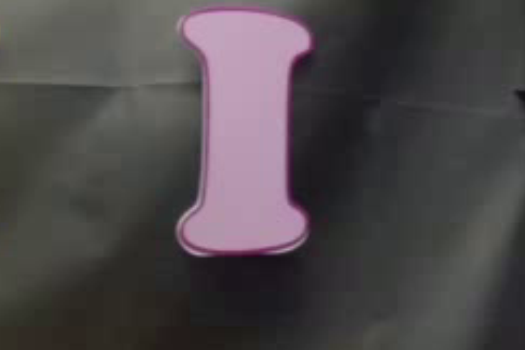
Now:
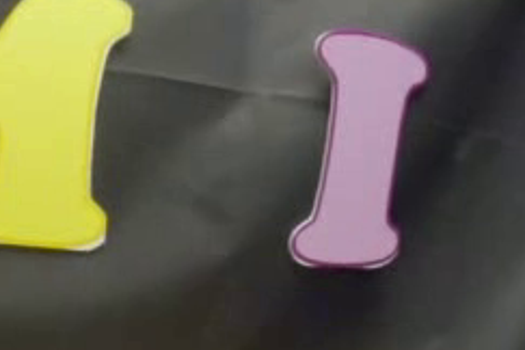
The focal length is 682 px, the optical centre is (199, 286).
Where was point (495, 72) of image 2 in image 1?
[401, 35]
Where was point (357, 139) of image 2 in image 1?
[238, 117]
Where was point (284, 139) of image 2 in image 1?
[162, 128]
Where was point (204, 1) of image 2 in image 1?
[73, 5]
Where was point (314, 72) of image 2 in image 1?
[184, 56]
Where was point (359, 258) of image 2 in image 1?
[261, 243]
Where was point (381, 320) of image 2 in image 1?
[310, 311]
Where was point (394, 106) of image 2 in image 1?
[277, 80]
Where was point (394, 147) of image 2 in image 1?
[284, 122]
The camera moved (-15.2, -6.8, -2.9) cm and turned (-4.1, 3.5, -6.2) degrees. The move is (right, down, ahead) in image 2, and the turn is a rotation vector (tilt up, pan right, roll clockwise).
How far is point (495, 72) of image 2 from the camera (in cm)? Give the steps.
In image 1: (401, 35)
Lens distortion: too large to triangulate
Estimated depth: about 85.0 cm
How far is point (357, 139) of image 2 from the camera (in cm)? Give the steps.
In image 1: (238, 117)
Lens distortion: too large to triangulate
Estimated depth: about 75.3 cm
